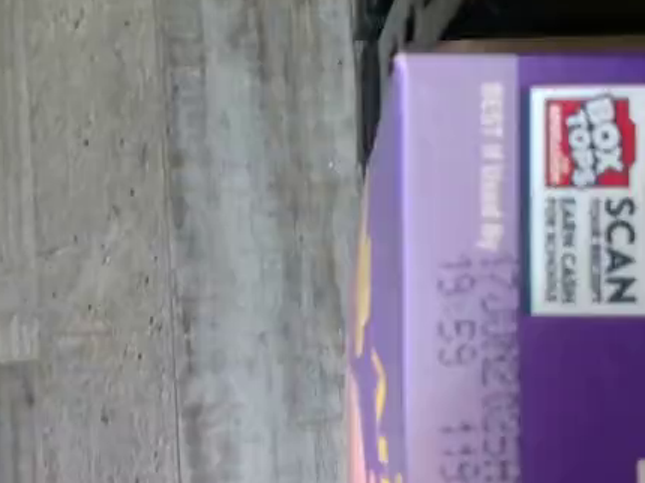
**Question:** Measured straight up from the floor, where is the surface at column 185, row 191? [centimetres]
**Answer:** It's 0 centimeters up.

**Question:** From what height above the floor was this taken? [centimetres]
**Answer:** The camera is at 39 centimeters.

